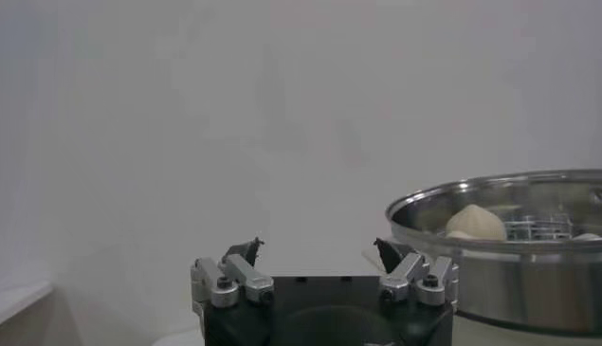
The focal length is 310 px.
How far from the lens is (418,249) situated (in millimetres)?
319

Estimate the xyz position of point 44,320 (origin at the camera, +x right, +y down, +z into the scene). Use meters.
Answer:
(-0.534, 0.307, 0.643)

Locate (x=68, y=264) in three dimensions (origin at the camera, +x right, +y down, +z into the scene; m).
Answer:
(-0.476, 0.188, 0.633)

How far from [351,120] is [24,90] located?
0.63 meters

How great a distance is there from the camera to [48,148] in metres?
0.60

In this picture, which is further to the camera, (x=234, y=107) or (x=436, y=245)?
(x=234, y=107)

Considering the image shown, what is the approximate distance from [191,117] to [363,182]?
381 millimetres

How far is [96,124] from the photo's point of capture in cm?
60.4

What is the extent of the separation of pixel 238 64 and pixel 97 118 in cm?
29.3

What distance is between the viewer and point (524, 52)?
26.17 inches

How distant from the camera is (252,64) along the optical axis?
0.62 meters

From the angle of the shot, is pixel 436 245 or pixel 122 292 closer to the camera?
pixel 436 245

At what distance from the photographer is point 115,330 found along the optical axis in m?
0.66

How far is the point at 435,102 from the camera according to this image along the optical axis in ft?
2.19

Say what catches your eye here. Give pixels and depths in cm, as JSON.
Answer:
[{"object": "steamer", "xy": [509, 273], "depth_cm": 25.4}]

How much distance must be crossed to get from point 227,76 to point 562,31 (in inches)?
28.15

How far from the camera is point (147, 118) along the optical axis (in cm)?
61.3
